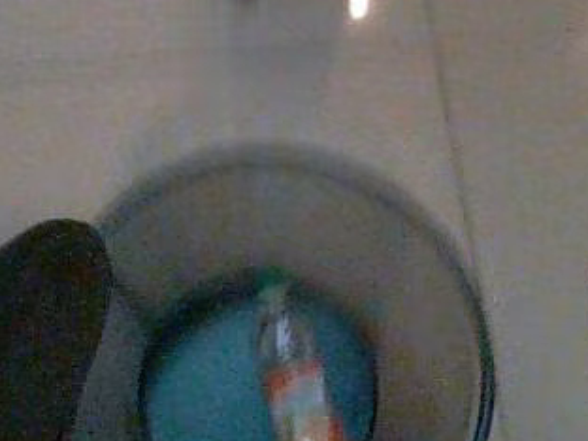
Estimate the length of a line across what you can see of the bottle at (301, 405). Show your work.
True size ≈ 4.7 cm
Endpoints: (269, 413), (328, 399)
Size in the image = sqrt((328 - 269)^2 + (413 - 399)^2) = 61 px
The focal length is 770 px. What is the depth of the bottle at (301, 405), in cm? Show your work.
Depth = focal length * true size / size in the image = 770 * 4.7 / 61 = 59.3 cm
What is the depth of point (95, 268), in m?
0.10
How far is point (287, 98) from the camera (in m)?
0.75
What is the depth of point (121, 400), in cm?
58.9
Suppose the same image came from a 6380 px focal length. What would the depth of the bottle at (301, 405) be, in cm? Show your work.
Depth = focal length * true size / size in the image = 6380 * 4.7 / 61 = 491.6 cm
